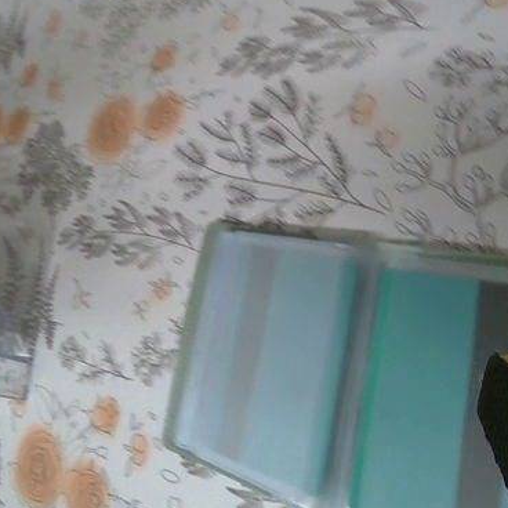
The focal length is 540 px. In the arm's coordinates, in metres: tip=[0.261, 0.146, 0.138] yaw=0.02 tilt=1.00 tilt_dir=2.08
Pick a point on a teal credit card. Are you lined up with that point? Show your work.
Teal credit card: at (416, 367)
Spot straight below the gripper: (424, 389)
Error right in the image: about -0.002 m
Error up in the image: about 0.007 m
Image right, in the arm's axes = (cos(yaw), sin(yaw)) = (cos(0.02), sin(0.02)) = (1.000, 0.020)
Image up, in the arm's axes = (-sin(yaw), cos(yaw)) = (-0.020, 1.000)
Move = error right * image right + error up * image up = -0.002 * (1.000, 0.020) + 0.007 * (-0.020, 1.000) = (-0.002, 0.007) m
Goal = tip + move = (0.261, 0.146) + (-0.002, 0.007) = (0.259, 0.153) m
Length of the move = sqrt((-0.002)^2 + 0.007^2) = 0.007 m
Lined up (within 0.02 m)? 0.007 < 0.02, so yes
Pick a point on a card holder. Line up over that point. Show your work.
Card holder: at (271, 360)
Spot straight below the gripper: (424, 389)
Error right in the image: about -0.058 m
Error up in the image: about 0.012 m
Image right, in the arm's axes = (cos(yaw), sin(yaw)) = (cos(0.02), sin(0.02)) = (1.000, 0.020)
Image up, in the arm's axes = (-sin(yaw), cos(yaw)) = (-0.020, 1.000)
Move = error right * image right + error up * image up = -0.058 * (1.000, 0.020) + 0.012 * (-0.020, 1.000) = (-0.058, 0.011) m
Goal = tip + move = (0.261, 0.146) + (-0.058, 0.011) = (0.203, 0.157) m
Length of the move = sqrt((-0.058)^2 + 0.011^2) = 0.059 m
Already lined up (within 0.02 m)? 0.059 >= 0.02, so no
